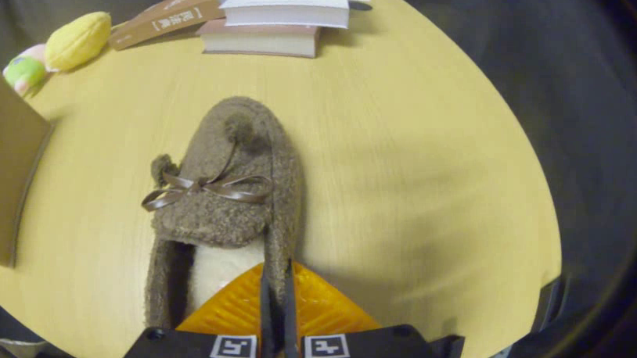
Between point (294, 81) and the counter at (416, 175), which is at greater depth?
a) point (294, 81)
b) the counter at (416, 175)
a
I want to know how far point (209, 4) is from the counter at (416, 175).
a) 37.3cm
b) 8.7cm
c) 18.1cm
a
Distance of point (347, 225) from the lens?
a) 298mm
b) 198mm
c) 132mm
b
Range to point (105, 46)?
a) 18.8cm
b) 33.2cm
b
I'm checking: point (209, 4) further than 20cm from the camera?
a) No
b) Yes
b
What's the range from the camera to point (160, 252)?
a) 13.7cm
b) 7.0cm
a
